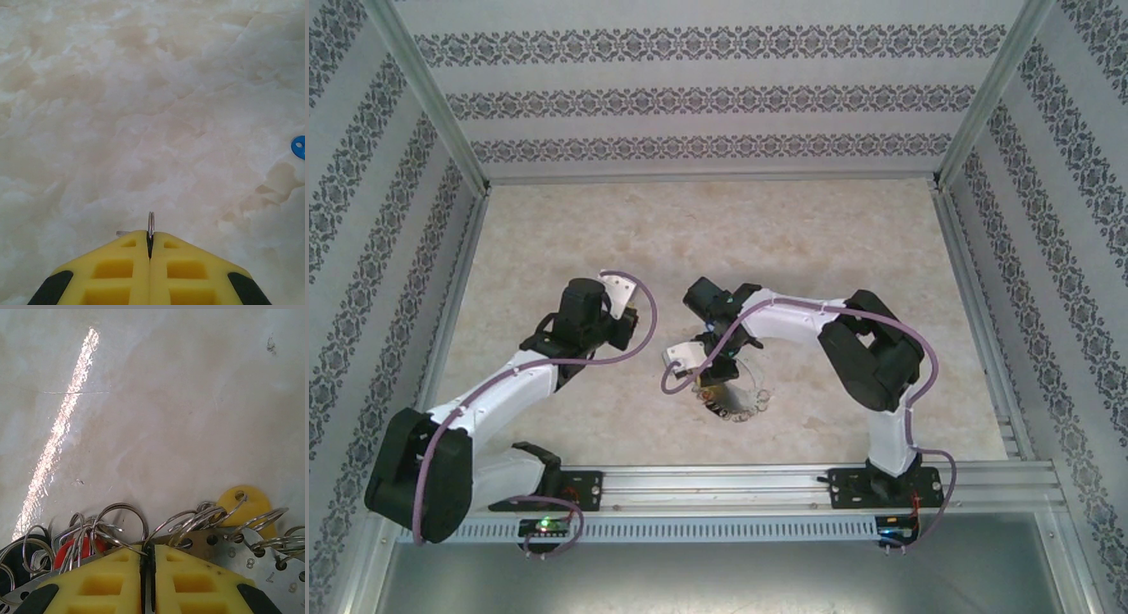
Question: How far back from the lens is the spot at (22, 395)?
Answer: 10.4 centimeters or so.

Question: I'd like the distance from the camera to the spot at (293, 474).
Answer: The spot at (293, 474) sits about 9.9 centimeters away.

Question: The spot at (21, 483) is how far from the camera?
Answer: The depth is 10.4 centimeters.

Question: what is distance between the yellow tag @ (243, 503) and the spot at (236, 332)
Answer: That's roughly 6.8 centimeters.

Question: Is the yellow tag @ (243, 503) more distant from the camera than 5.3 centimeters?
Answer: yes

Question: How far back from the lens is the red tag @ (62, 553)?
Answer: The depth is 9.9 centimeters.

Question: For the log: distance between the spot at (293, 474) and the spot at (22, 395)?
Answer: Around 11.5 centimeters, point to point.

